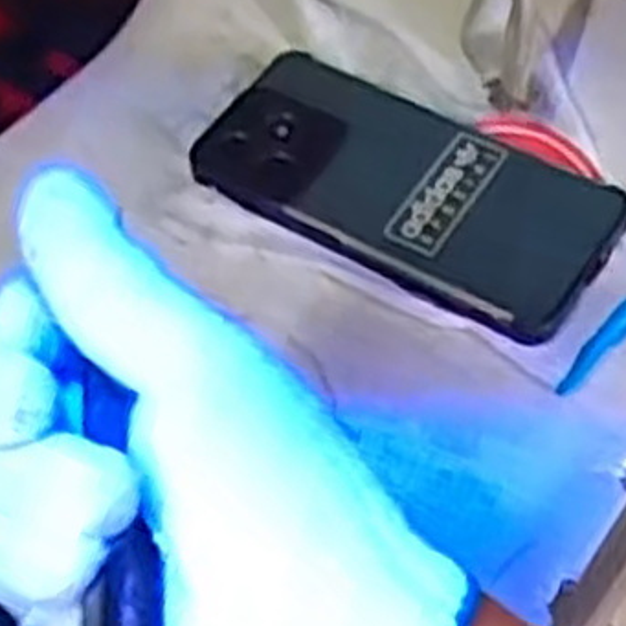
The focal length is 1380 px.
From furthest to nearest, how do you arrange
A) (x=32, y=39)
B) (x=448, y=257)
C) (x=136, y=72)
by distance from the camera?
1. (x=32, y=39)
2. (x=136, y=72)
3. (x=448, y=257)

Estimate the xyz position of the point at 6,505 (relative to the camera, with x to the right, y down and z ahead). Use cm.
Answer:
(-7.5, 4.7, 33.5)

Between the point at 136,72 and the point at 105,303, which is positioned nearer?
the point at 105,303

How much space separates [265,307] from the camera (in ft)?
1.766

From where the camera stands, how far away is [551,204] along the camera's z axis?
0.551 meters

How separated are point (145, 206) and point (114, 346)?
23.7 centimetres

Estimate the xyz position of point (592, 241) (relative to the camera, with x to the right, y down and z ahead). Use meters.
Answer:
(0.107, -0.027, 0.535)

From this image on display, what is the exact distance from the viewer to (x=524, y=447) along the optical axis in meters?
0.495

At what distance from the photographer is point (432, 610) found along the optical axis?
323mm

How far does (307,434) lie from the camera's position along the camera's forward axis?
0.332m

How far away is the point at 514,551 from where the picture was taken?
466 millimetres

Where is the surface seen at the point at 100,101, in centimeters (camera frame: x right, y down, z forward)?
(-9.0, -8.9, 58.3)

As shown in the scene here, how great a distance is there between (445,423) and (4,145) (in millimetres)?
218

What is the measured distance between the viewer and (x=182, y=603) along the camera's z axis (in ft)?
1.062

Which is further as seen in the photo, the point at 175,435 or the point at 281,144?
the point at 281,144

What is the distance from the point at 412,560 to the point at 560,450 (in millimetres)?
181

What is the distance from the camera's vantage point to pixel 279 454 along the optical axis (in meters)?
0.327

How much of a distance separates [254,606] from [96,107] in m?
0.312

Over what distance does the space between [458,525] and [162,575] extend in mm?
173

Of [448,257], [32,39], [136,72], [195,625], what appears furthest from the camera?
[32,39]

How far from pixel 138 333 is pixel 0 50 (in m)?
0.417

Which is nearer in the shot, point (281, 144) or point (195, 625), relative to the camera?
point (195, 625)

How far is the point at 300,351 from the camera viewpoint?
521 mm
